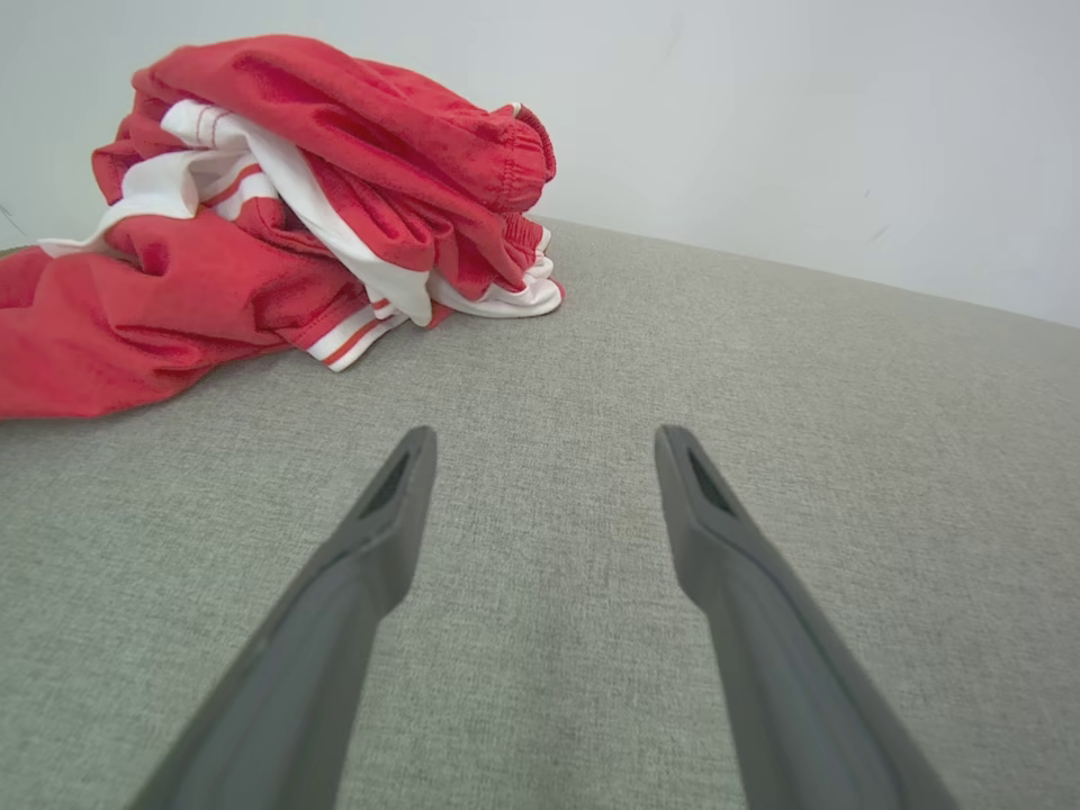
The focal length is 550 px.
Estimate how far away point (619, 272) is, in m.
0.333
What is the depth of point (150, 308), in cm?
18.1
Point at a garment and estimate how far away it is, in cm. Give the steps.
Location: (322, 189)
Opposite edges: (154, 66), (210, 368)
Size in the image = √((210 − 154)² + (368 − 66)²) = 307 px
Real size ≈ 10.4 cm
Depth = focal length × real size / size in the image = 550 × 10.4 / 307 = 18.6 cm
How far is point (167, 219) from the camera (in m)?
0.195
